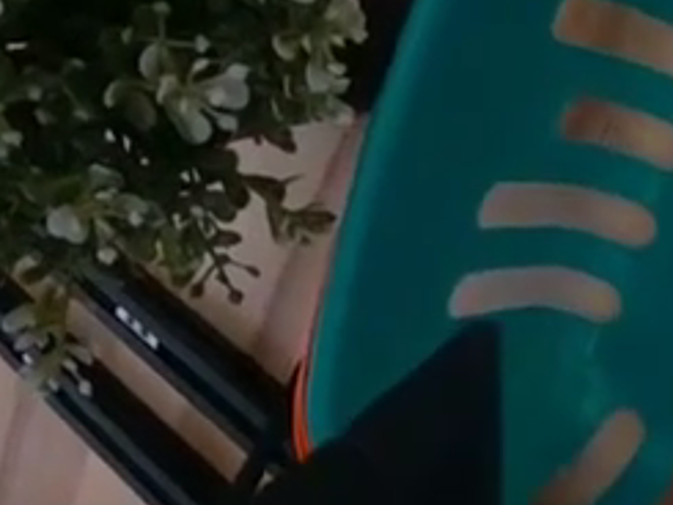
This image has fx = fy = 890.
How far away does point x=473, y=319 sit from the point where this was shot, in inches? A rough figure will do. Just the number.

10

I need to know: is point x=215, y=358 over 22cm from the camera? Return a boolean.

True

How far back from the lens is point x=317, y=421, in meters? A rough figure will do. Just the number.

0.22

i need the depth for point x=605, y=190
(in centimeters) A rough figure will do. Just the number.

25

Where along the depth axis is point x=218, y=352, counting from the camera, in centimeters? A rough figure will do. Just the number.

37

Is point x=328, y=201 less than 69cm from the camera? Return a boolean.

True

